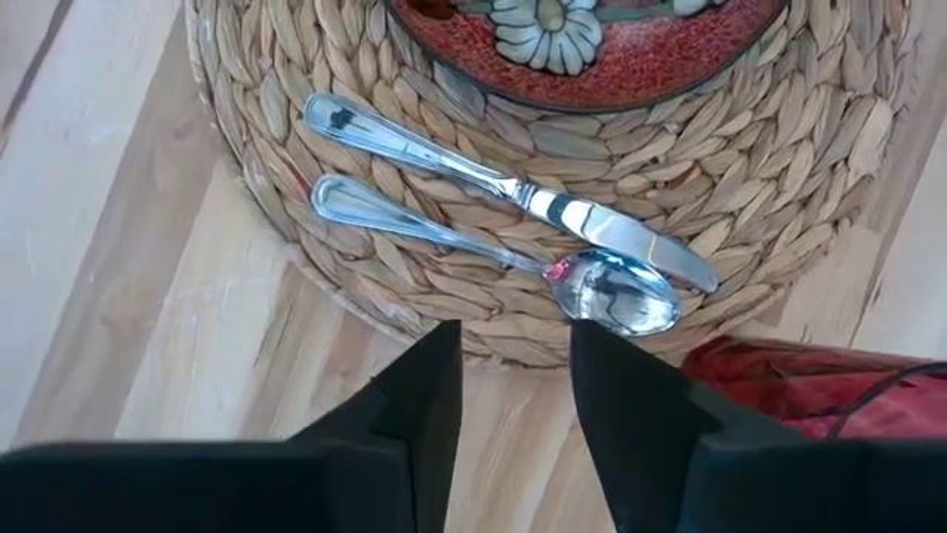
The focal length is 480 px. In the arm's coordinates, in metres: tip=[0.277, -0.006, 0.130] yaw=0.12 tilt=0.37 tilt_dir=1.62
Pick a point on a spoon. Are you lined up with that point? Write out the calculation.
Spoon: at (613, 290)
Where the gripper would land: (487, 307)
Gap right in the picture ~ 0.053 m
Gap up in the picture ~ 0.009 m
Picture right, in the arm's axes = (cos(yaw), sin(yaw)) = (cos(0.12), sin(0.12)) = (0.993, 0.120)
Picture up, in the arm's axes = (-sin(yaw), cos(yaw)) = (-0.120, 0.993)
Move = gap right * picture right + gap up * picture up = 0.053 * (0.993, 0.120) + 0.009 * (-0.120, 0.993) = (0.052, 0.015) m
Goal = tip + move = (0.277, -0.006) + (0.052, 0.015) = (0.329, 0.009) m
Length of the move = sqrt(0.052**2 + 0.015**2) = 0.054 m
Lined up (within 0.02 m)? 0.054 >= 0.02, so no
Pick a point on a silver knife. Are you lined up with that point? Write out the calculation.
Silver knife: at (346, 123)
Where the gripper would land: (487, 307)
Gap right in the picture ~ -0.067 m
Gap up in the picture ~ 0.088 m
Picture right, in the arm's axes = (cos(yaw), sin(yaw)) = (cos(0.12), sin(0.12)) = (0.993, 0.120)
Picture up, in the arm's axes = (-sin(yaw), cos(yaw)) = (-0.120, 0.993)
Move = gap right * picture right + gap up * picture up = -0.067 * (0.993, 0.120) + 0.088 * (-0.120, 0.993) = (-0.077, 0.079) m
Goal = tip + move = (0.277, -0.006) + (-0.077, 0.079) = (0.200, 0.073) m
Length of the move = sqrt((-0.077)**2 + 0.079**2) = 0.110 m
Lined up (within 0.02 m)? 0.110 >= 0.02, so no
